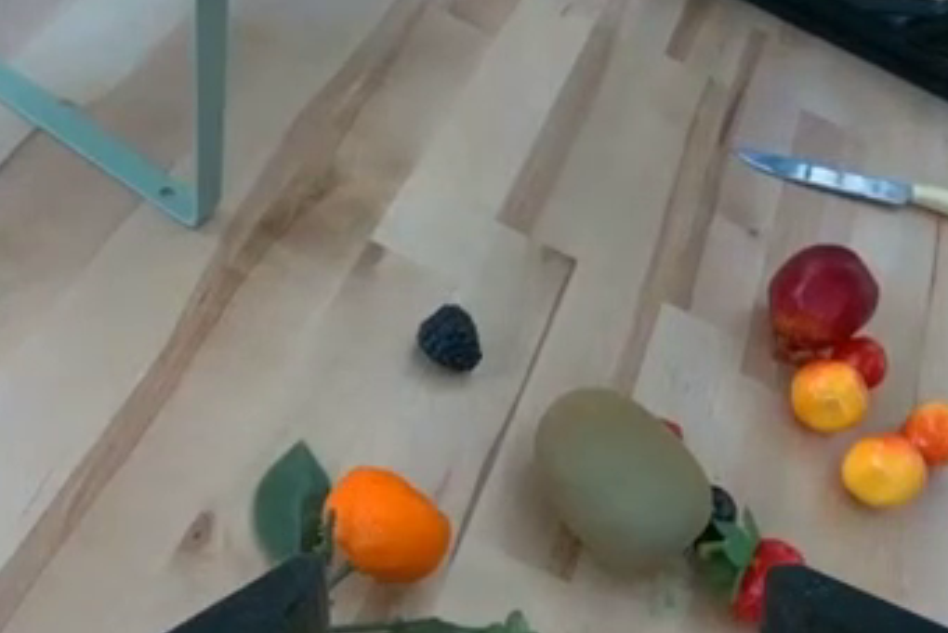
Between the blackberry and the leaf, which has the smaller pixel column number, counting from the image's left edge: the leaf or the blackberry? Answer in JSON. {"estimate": "the leaf"}
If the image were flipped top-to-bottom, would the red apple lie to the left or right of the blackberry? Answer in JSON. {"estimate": "right"}
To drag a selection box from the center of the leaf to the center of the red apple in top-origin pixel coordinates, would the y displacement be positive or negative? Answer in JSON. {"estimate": "negative"}
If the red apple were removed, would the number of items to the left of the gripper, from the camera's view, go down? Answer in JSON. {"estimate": "no"}
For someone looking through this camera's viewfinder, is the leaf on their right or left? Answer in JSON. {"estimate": "left"}
